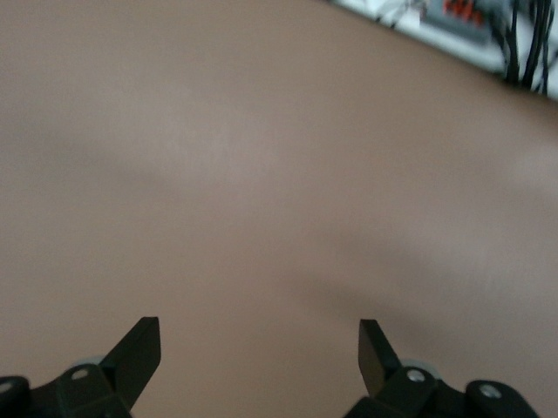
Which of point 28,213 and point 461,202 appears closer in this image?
point 461,202

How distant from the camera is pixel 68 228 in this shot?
0.490 meters

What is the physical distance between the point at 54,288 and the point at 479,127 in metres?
0.649

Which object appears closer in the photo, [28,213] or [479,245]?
[479,245]

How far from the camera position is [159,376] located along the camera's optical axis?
49.1 cm

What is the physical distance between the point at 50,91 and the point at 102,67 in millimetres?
85

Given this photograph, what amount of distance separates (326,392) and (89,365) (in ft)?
1.449

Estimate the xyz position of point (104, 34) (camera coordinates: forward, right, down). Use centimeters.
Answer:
(47.8, -25.3, -25.5)

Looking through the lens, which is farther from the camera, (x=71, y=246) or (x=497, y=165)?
(x=71, y=246)

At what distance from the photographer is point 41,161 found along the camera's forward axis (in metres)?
0.488

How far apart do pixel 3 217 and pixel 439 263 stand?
636mm

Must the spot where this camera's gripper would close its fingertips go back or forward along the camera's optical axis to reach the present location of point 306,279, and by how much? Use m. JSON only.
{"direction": "forward", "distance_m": 0.310}

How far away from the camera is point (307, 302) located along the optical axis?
475 millimetres

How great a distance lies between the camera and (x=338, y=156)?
1.532ft

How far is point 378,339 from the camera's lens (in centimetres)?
12.9

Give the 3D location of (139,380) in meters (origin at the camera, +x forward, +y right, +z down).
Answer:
(0.131, -0.055, 0.066)

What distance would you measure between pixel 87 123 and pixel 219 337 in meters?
0.361

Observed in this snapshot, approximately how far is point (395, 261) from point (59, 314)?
0.496 metres

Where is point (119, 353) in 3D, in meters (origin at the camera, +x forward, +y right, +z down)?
(0.120, -0.058, 0.050)

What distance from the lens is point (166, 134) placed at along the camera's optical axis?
18.72 inches

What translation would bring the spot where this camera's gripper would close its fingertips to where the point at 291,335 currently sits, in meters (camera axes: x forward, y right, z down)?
(0.313, 0.024, 0.112)

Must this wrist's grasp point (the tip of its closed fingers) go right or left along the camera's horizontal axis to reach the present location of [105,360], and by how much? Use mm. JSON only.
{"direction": "left", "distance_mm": 51}

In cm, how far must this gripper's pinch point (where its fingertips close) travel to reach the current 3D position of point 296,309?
32.2

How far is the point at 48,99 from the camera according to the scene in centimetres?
48.3

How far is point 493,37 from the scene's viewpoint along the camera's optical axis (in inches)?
17.35
